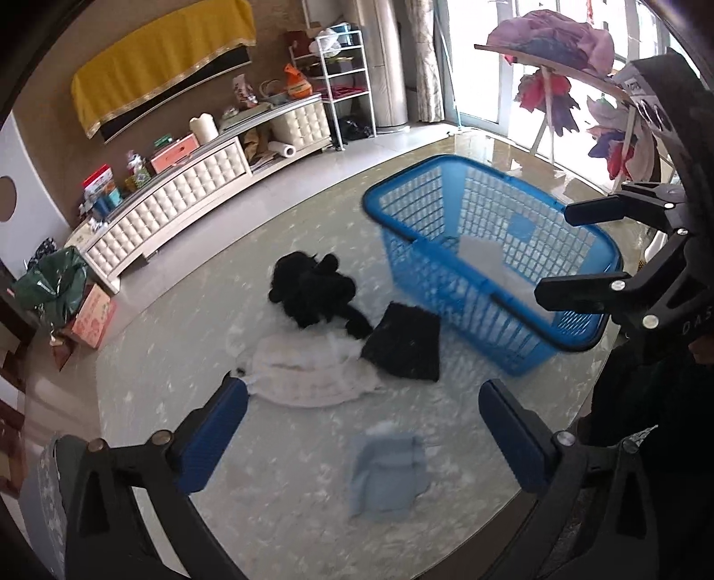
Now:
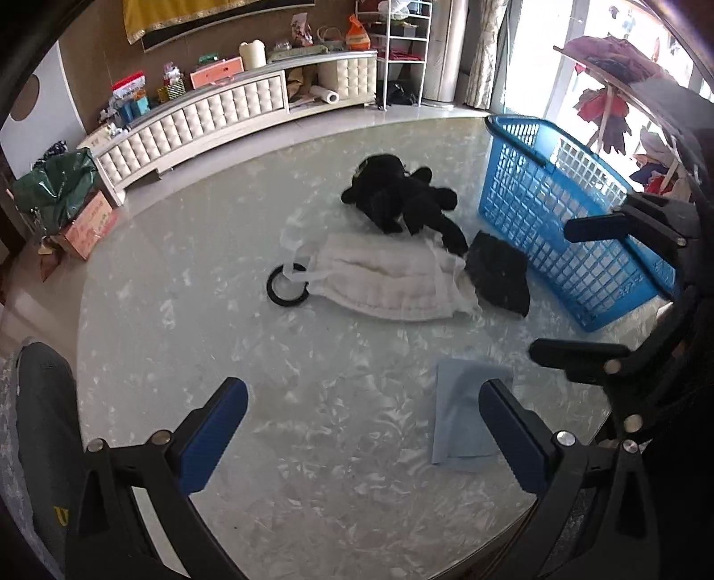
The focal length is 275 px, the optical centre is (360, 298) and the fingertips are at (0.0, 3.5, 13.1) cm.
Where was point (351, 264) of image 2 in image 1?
[274, 366]
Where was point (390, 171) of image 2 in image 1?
[296, 273]
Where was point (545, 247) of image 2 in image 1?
[448, 308]
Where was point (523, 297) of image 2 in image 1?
[432, 363]
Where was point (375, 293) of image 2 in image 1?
[293, 389]
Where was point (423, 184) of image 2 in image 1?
[322, 278]
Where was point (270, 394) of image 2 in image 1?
[235, 469]
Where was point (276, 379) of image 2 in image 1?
[237, 458]
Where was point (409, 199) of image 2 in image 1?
[311, 298]
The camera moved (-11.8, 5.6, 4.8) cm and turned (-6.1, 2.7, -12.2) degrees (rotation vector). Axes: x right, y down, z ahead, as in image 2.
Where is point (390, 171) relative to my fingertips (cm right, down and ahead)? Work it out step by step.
In image 1: (296, 273)
Lens distortion: small
Without the rotation = (296, 273) rotated by (6.1, -2.7, 12.2) degrees = (291, 228)
Shift in x = 291 - 390 = -99 px
Pixels from centre = 291 - 360 = -69 px
Depth = (focal length × move right - pixels from centre × move ahead) / shift = (275 × (-11.8) - (-69) × 4.8) / (-99) = (-3245 - (-331.2)) / (-99) = -2913.8 / (-99) = 29.4 cm
Right of the camera ≈ 3.6 cm
Down from the camera ≈ -14.8 cm
Offset = (right, down, depth) - fingertips = (3.6, -14.8, 29.4) - (0.0, 3.5, 13.1) = (3.6, -18.3, 16.3) cm
Between the fingers? no
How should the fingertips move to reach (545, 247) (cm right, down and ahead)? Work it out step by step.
In image 1: (448, 308)
Lens distortion: too large to triangulate
Estimated depth ≈ 24.7 cm
Right of the camera ≈ 20.4 cm
Down from the camera ≈ -5.6 cm
Offset = (right, down, depth) - fingertips = (20.4, -5.6, 24.7) - (0.0, 3.5, 13.1) = (20.4, -9.1, 11.6) cm
Between the fingers? no
